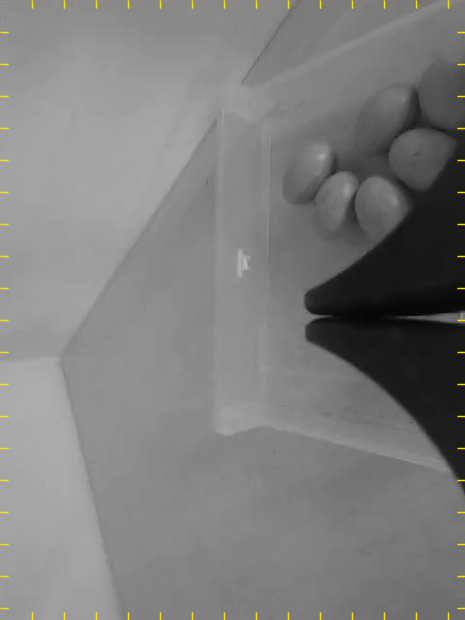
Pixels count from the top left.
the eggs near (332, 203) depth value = 16.0 inches
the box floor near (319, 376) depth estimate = 18.4 inches
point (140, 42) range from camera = 18.7 inches
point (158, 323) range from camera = 27.6 inches
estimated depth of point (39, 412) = 35.1 inches
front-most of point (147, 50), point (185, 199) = point (147, 50)
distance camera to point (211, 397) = 23.6 inches
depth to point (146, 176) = 25.1 inches
